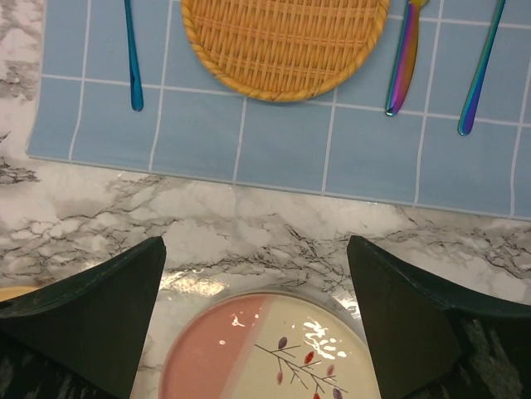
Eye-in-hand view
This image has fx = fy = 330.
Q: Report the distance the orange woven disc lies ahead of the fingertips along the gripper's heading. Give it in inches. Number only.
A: 8.2
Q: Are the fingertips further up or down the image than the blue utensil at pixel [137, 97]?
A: down
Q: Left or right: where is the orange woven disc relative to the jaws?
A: right
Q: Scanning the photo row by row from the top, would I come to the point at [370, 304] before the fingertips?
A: no
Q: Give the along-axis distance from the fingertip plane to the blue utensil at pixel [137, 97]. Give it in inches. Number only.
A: 7.8
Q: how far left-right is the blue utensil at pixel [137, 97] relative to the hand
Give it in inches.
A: left by 4.7
